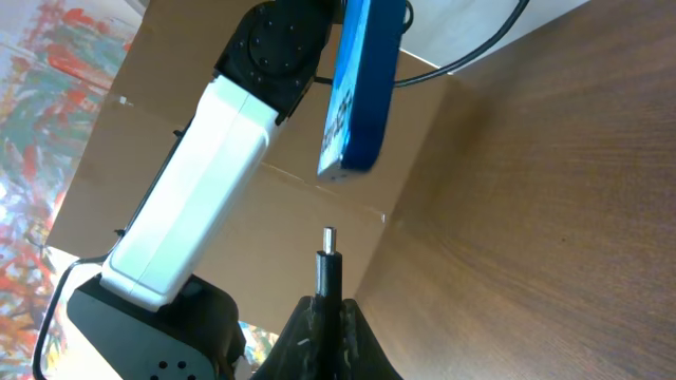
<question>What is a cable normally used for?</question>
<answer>It carries electrical power or data between devices.</answer>
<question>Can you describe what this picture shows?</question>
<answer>A robot arm with a white section and black joints stands beside a brown wooden surface, with a blue box-shaped object, cardboard and a colourful patterned backdrop in view.</answer>
<question>Let me know the depth of the point near x=329, y=263. Use a full sentence.</question>
<answer>From the viewpoint of this photo, the point near x=329, y=263 is 9.0 centimeters away.</answer>
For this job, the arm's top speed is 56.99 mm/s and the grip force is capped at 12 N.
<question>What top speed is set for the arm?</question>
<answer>56.99 mm/s</answer>
<question>Any idea how far the spot at x=255, y=230 is from the point near x=329, y=263? Use a full sentence.</question>
<answer>Measured in 3D, the distance from the spot at x=255, y=230 to the point near x=329, y=263 is 85.4 centimeters.</answer>
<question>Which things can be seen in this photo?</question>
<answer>Robot arm, blue box-shaped object, black cables, cardboard, wooden surface, colourful patterned backdrop</answer>
